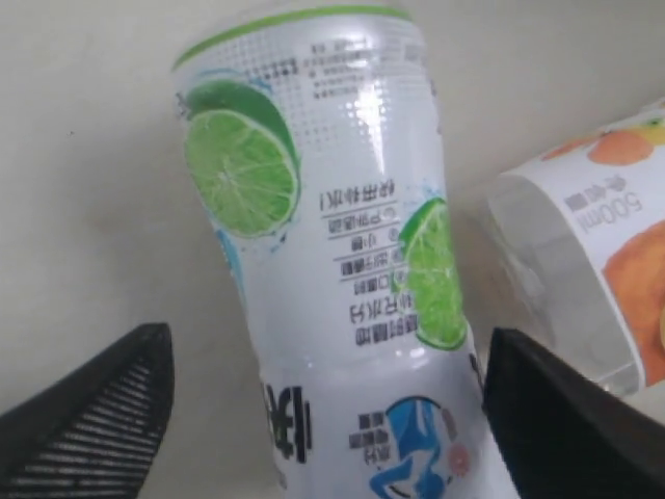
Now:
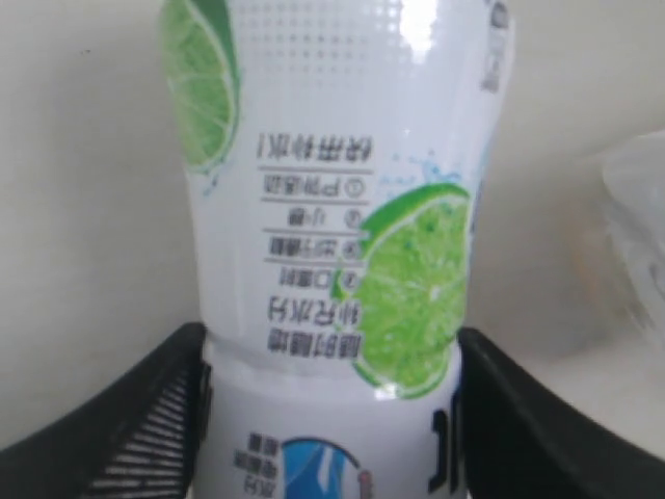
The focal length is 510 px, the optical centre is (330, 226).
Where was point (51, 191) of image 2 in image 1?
[42, 248]
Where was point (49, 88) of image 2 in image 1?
[38, 163]
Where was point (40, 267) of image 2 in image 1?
[34, 314]
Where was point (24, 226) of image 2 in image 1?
[19, 279]
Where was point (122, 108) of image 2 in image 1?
[100, 175]
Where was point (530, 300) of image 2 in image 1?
hidden
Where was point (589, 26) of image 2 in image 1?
[468, 87]
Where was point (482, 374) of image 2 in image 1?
on the gripper
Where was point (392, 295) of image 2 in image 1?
moved
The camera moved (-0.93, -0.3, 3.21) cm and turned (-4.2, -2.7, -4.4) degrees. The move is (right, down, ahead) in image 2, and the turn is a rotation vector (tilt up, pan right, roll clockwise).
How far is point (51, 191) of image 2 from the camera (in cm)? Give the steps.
Match in image 1: (42, 248)
Lens distortion: small
With the camera's turn undone = (42, 248) rotated by (4.2, 2.7, 4.4) degrees = (73, 190)
Shift in x = 73 - 51 = 22 px
Pixels from centre = 73 - 330 = -257 px
Depth = (focal length * move right - pixels from centre * move ahead) / shift = (510 * (-0.93) - (-257) * 3.21) / 22 = (-474.3 - (-824.97)) / 22 = 350.67 / 22 = 15.9 cm
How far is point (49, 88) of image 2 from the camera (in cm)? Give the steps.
Match in image 1: (38, 163)
Lens distortion: small
With the camera's turn undone = (38, 163) rotated by (4.2, 2.7, 4.4) degrees = (72, 106)
Shift in x = 72 - 49 = 23 px
Pixels from centre = 72 - 330 = -258 px
Depth = (focal length * move right - pixels from centre * move ahead) / shift = (510 * (-0.93) - (-258) * 3.21) / 23 = (-474.3 - (-828.18)) / 23 = 353.88 / 23 = 15.4 cm
